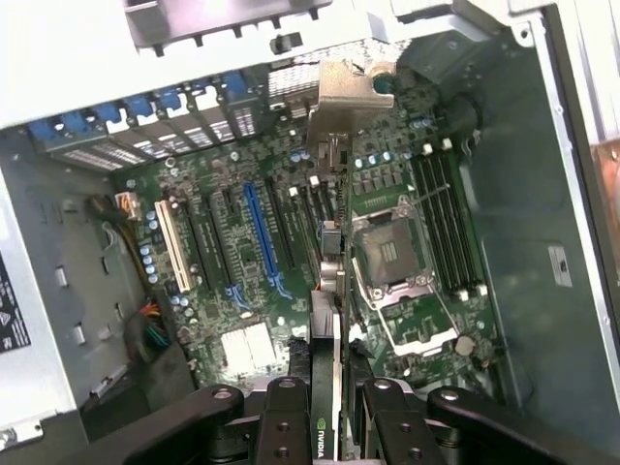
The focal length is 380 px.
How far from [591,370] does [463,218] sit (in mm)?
168

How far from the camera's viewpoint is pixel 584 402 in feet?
0.931

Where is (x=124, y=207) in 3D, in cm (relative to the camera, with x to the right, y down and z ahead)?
(-16.0, -2.5, 32.9)

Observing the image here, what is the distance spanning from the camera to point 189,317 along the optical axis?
363 millimetres

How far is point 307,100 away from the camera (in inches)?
13.78

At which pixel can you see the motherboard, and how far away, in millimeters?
(232, 320), 367 millimeters

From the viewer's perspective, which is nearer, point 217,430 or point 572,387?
point 217,430

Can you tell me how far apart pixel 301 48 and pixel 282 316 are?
0.241 meters

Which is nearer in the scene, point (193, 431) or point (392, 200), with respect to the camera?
point (193, 431)

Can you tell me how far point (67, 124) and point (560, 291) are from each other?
360mm

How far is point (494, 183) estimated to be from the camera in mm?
334

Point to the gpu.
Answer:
(329,291)

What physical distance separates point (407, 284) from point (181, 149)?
248 mm

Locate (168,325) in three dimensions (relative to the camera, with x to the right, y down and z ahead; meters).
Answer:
(-0.127, 0.080, 0.342)

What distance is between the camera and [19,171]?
226mm

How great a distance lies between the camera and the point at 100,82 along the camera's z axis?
208 millimetres

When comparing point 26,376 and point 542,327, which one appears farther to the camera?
point 542,327

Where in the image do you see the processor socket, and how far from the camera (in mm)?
(392, 257), 377 mm

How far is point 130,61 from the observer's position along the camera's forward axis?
14.54 inches

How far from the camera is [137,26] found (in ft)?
1.159
